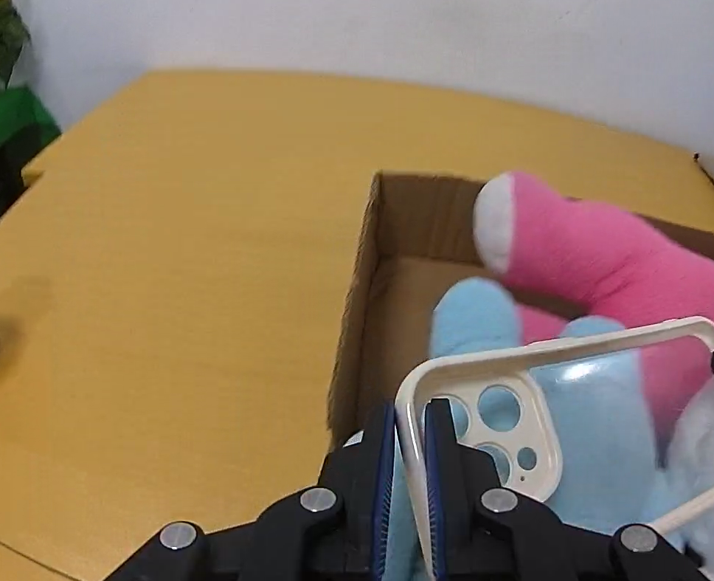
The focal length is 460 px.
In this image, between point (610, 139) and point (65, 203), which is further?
point (610, 139)

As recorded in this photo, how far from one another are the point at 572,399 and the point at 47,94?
112.0cm

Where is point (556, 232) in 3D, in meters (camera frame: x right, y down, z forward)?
(0.118, -0.035, 0.251)

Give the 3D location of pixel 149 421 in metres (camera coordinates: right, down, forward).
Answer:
(-0.133, 0.081, 0.258)

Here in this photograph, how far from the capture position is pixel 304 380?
29.1 cm

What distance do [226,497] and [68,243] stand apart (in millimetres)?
294

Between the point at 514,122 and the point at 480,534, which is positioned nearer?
the point at 480,534

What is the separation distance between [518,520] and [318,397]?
0.222m

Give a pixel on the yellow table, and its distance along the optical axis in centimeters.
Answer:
(170, 237), 38.5 centimeters

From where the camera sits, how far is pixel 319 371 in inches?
11.66

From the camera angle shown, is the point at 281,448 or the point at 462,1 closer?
the point at 281,448

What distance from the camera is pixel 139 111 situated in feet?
1.939

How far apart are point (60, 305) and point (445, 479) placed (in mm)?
354

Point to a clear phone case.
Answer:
[599,429]

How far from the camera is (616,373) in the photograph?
14.5cm

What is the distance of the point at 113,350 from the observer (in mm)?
294

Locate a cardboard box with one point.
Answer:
(365,252)

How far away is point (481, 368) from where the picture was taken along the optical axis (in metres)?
0.136

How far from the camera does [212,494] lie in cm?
23.0

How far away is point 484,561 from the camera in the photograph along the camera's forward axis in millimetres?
63
